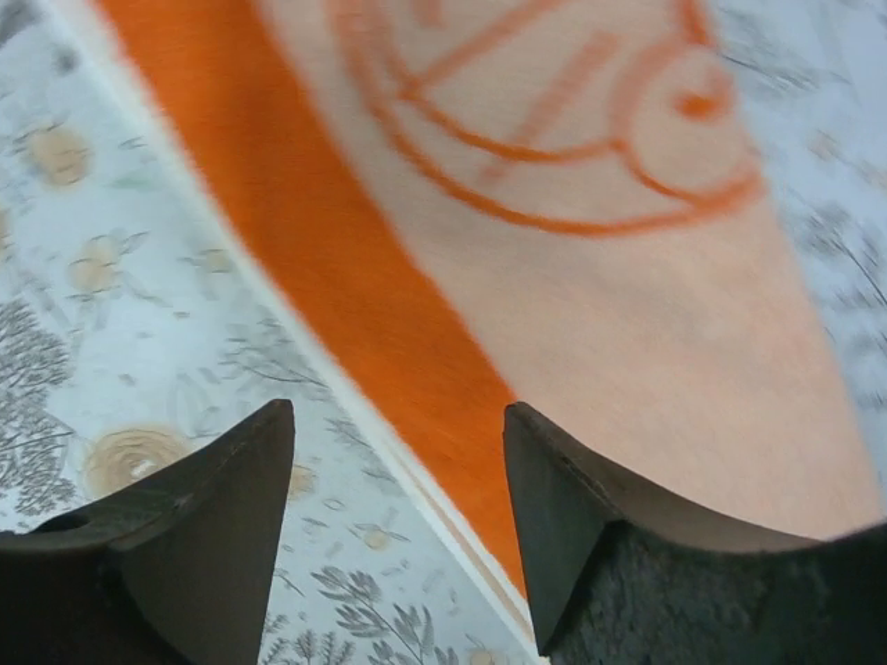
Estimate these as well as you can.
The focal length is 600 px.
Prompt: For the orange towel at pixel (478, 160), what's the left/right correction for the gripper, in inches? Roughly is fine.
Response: From here, 1 in to the right.

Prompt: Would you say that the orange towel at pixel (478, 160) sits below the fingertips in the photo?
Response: No.

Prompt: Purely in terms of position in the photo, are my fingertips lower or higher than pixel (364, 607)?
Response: The fingertips are higher in the photo.

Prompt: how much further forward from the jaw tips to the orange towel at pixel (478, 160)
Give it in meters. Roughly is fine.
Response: About 0.09 m.

